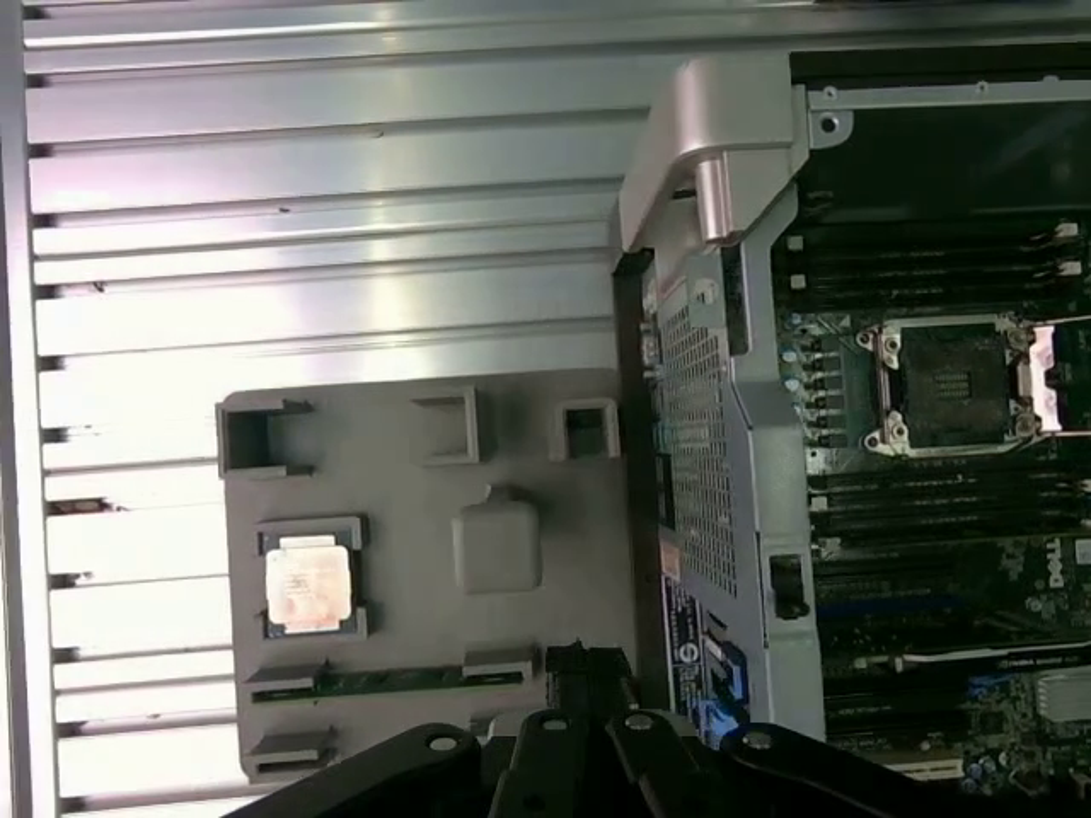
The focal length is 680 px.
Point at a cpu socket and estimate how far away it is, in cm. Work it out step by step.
Pixel: (952, 375)
Opposite edges: (877, 391), (1033, 381)
Size in pixels = √((1033 − 877)² + (391 − 381)²) = 156 px
Real size ≈ 8.6 cm
Depth = focal length × real size ÷ size in pixels = 680 × 8.6 ÷ 156 = 37.5 cm
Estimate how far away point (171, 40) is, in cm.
37.8
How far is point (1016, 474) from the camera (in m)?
0.36
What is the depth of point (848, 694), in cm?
35.3
